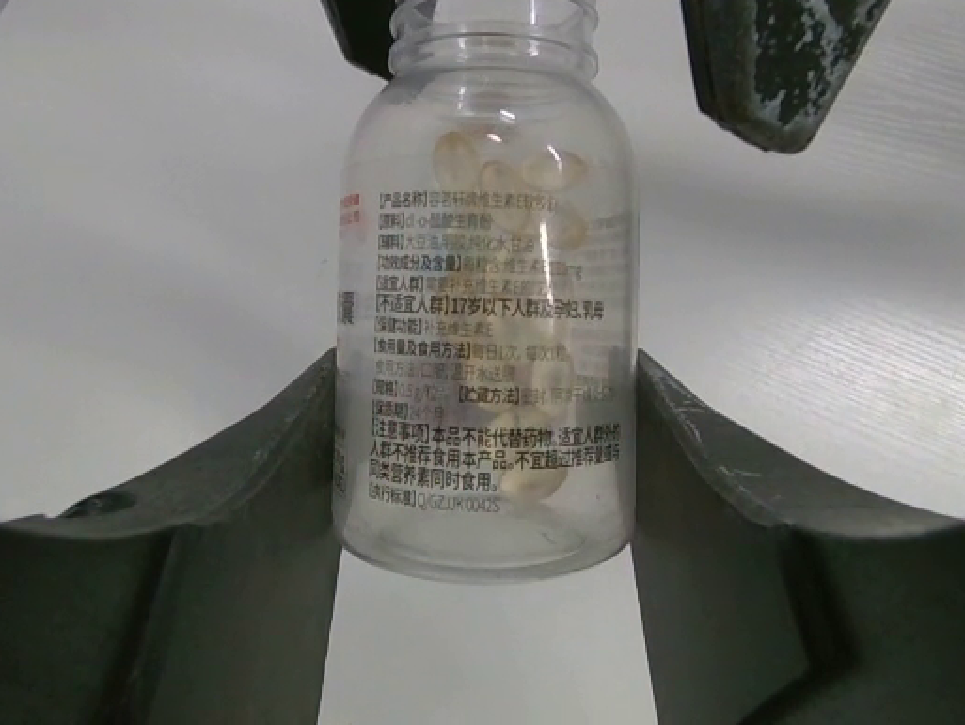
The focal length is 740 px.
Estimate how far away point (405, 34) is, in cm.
12.2
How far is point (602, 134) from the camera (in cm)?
11.4
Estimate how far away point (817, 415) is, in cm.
36.0
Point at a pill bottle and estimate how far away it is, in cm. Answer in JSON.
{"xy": [488, 296], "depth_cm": 10.3}
